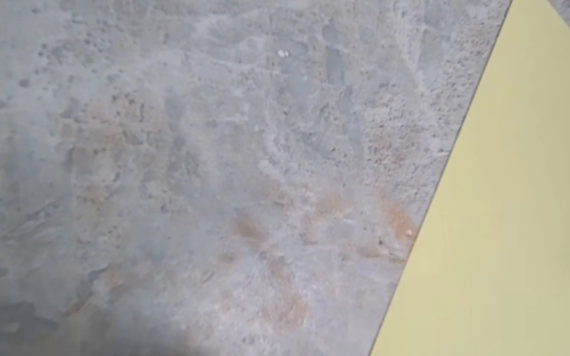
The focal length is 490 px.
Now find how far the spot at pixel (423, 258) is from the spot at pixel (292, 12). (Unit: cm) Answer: 7.0
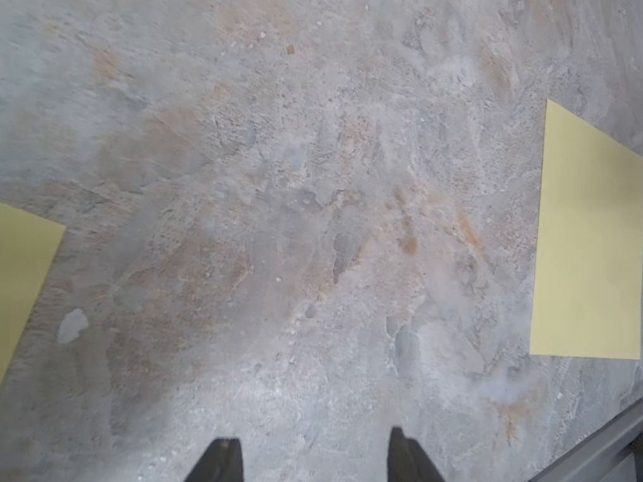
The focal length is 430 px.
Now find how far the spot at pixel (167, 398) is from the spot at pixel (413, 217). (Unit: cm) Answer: 12.0
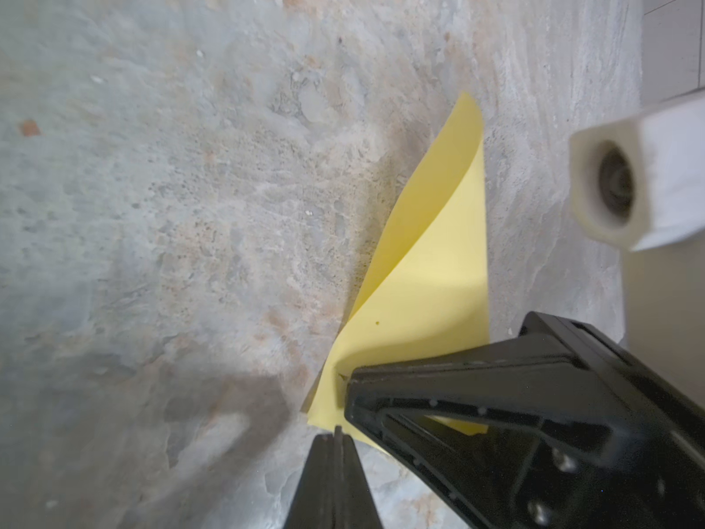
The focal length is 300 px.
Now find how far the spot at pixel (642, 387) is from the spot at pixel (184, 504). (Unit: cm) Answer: 13.5
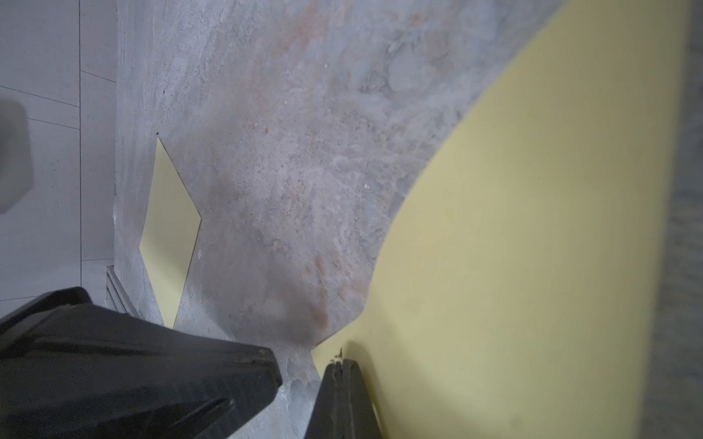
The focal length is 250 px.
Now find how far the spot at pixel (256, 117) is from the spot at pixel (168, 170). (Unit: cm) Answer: 16.4
